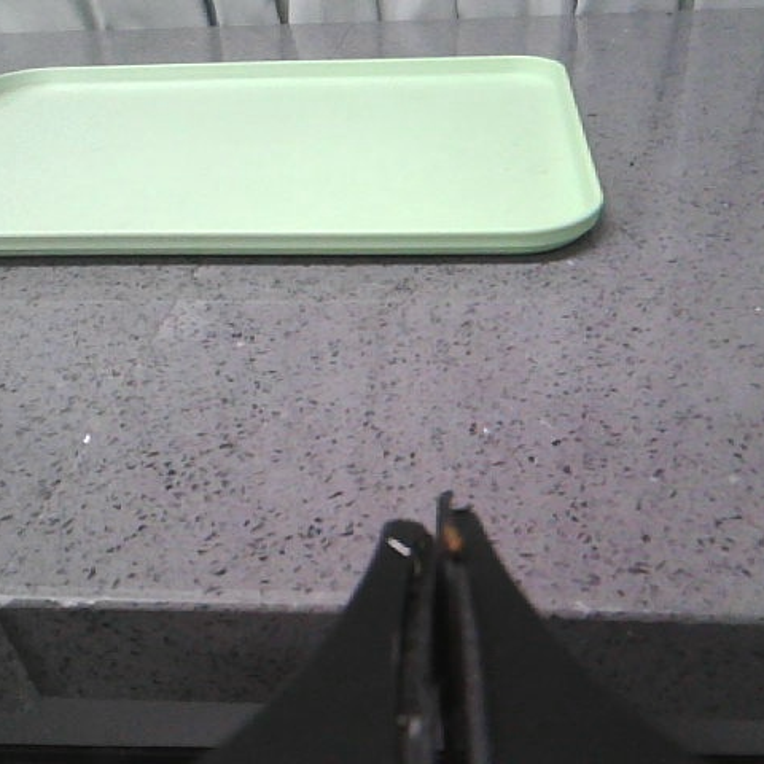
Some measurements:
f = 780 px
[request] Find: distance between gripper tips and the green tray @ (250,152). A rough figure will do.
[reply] 34 cm.
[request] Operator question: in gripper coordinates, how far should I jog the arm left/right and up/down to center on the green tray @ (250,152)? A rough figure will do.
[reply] Left: 9 cm and up: 3 cm.
